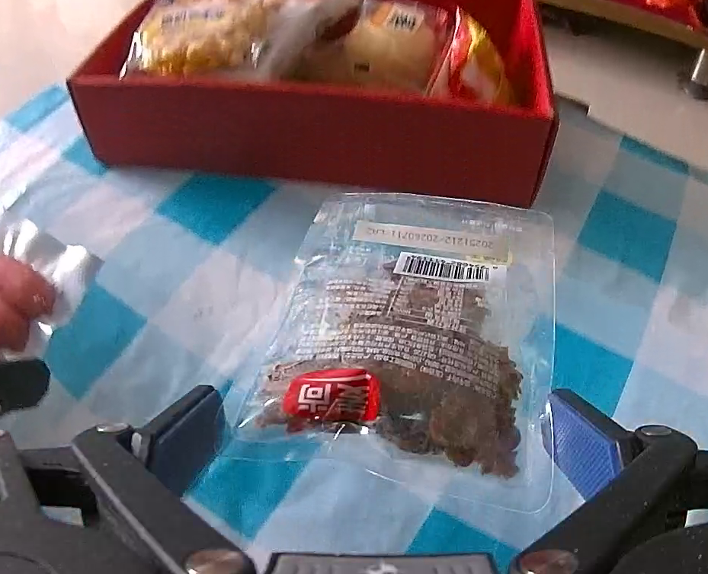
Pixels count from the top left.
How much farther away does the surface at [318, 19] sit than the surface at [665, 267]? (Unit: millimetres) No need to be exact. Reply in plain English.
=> The surface at [318, 19] sits 48 millimetres further back.
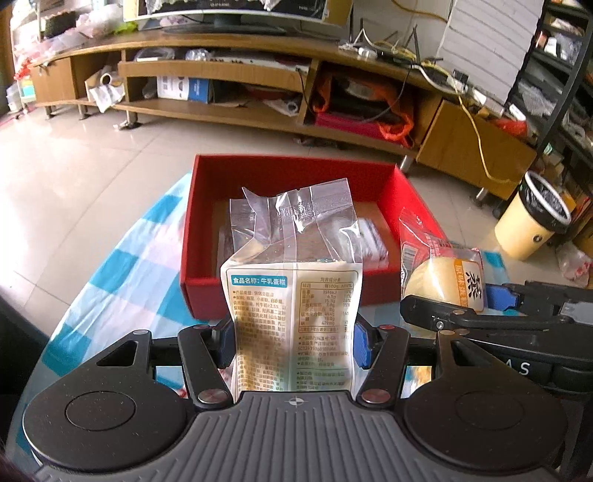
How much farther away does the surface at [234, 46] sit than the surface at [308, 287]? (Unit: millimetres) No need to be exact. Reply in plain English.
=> The surface at [234, 46] sits 516 millimetres further back.
